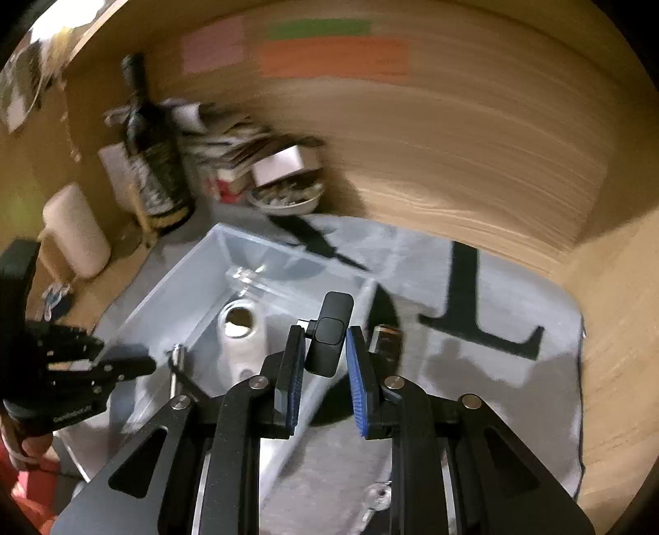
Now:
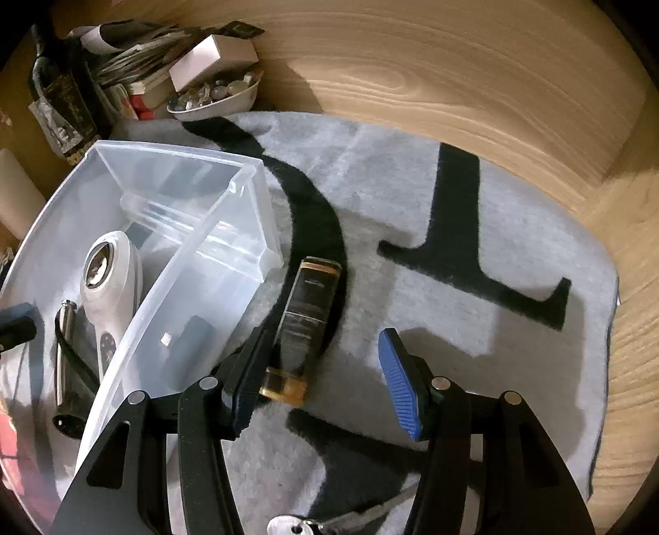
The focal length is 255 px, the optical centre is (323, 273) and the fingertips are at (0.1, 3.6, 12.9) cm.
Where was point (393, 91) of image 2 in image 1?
[420, 201]
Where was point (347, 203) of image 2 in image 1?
[396, 290]
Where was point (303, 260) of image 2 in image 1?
[378, 326]
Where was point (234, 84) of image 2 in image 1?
[309, 190]
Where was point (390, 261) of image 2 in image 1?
[424, 326]
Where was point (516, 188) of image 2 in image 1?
[504, 269]
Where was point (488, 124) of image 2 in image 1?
[486, 222]
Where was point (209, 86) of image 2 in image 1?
[289, 188]
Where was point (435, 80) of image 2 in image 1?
[449, 192]
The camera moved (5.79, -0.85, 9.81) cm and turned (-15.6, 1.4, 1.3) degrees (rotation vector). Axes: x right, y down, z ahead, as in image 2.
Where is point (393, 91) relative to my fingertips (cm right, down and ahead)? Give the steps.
Same point in image 1: (420, 201)
Lens distortion: too large to triangulate
Depth by eye ≈ 21.0 cm
Right of the camera ≈ 7.4 cm
Down from the camera ≈ -19.2 cm
From the fingertips = (right, down, depth) − fingertips = (7.4, -19.2, 21.0) − (0.1, 3.6, 12.9) = (7.3, -22.8, 8.1) cm
Would closing now pinch that exact spot? no
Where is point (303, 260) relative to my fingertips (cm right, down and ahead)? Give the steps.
Same point in image 1: (378, 326)
Lens distortion: small
Without the rotation = (378, 326) rotated by (15.6, -1.4, -1.3) degrees = (371, 255)
Disparity in x = 371 − 303 = 68 px
Pixels from centre = 371 − 323 = 48 px
Depth = (focal length × move right − pixels from centre × move ahead) ÷ disparity = (255 × 5.79 − 48 × 9.81) ÷ 68 = (1476.45 − 470.88) ÷ 68 = 1005.57 ÷ 68 = 14.8 cm
Right of the camera = (x − centre x) × depth ÷ focal length = (303 − 323) × 14.8 ÷ 255 = -1.2 cm
Down from the camera = (y − centre y) × depth ÷ focal length = (260 − 273) × 14.8 ÷ 255 = -0.8 cm
From the fingertips = (right, down, depth) − fingertips = (-1.2, -0.8, 14.8) − (0.1, 3.6, 12.9) = (-1.3, -4.4, 1.9) cm
Would closing now pinch that exact spot? no
